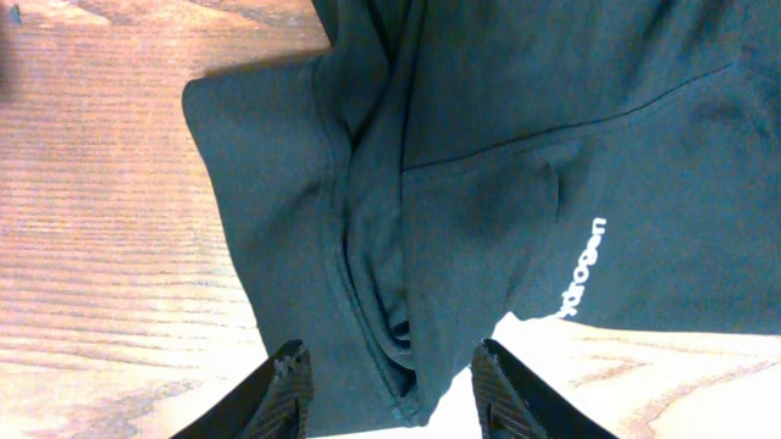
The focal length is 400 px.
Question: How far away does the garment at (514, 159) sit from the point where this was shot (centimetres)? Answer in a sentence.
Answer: Its depth is about 18.5 cm.

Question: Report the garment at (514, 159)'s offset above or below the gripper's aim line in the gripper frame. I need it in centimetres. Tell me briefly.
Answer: Should be 1.6 cm up.

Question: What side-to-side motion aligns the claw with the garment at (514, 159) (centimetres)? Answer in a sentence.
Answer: It comes to 5.7 cm right.

